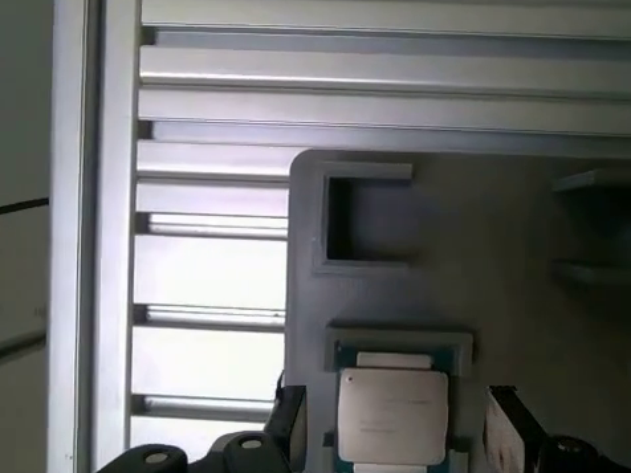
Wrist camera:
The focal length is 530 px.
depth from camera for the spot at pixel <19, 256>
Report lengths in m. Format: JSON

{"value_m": 1.201}

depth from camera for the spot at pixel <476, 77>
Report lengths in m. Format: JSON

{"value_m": 0.215}

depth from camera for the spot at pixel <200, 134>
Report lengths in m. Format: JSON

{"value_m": 0.229}

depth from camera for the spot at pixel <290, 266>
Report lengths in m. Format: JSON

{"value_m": 0.218}

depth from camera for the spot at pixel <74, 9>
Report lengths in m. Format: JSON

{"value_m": 0.231}

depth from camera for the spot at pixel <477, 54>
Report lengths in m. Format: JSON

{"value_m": 0.215}

